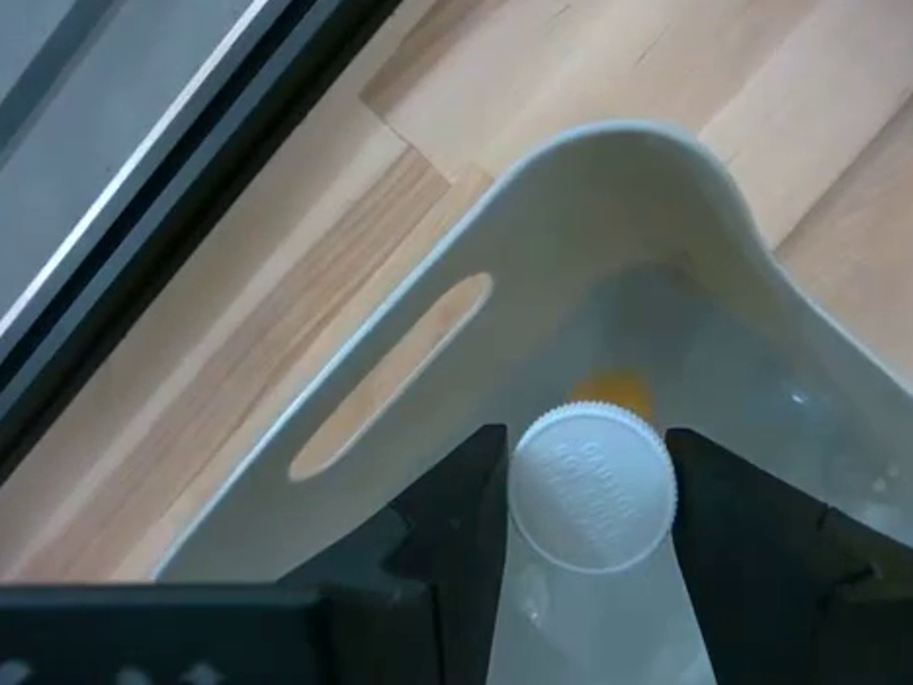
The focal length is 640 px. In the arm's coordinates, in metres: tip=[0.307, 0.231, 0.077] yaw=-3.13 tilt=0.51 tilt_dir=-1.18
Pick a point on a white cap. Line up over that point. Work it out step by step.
White cap: pixel (597, 498)
Spot straight below the gripper: (590, 453)
Offset right in the picture ≈ 0.002 m
Offset up in the picture ≈ -0.006 m
Picture right, in the arm's axes = (cos(yaw), sin(yaw)) = (cos(-3.13), sin(-3.13)) = (-1.000, -0.012)
Picture up, in the arm's axes = (-sin(yaw), cos(yaw)) = (0.012, -1.000)
Move = offset right · picture right + offset up · picture up = 0.002 · (-1.000, -0.012) + (-0.006) · (0.012, -1.000) = (-0.002, 0.006) m
New position = tip + move = (0.307, 0.231) + (-0.002, 0.006) = (0.305, 0.237) m
Distance to move = √((-0.002)² + 0.006²) = 0.006 m
Already lined up (within 0.02 m)? 0.006 < 0.02, so yes
